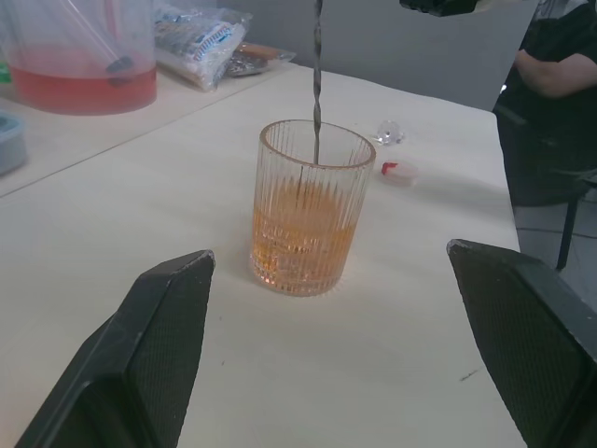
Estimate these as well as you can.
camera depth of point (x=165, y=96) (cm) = 51
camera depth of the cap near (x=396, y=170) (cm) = 41
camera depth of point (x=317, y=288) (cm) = 24
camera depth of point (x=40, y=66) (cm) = 40
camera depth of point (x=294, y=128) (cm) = 24
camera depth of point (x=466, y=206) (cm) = 38
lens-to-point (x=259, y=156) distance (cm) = 22
